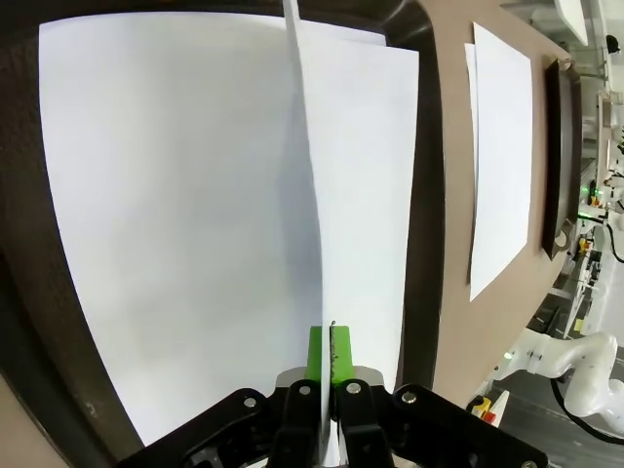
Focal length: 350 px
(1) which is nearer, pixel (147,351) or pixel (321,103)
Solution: pixel (147,351)
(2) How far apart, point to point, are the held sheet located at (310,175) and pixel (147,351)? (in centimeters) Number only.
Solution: 12.9
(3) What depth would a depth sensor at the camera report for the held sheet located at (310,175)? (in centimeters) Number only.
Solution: 19.9
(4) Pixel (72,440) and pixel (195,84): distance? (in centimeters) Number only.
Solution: 18.4
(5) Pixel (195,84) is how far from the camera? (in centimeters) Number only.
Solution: 14.4
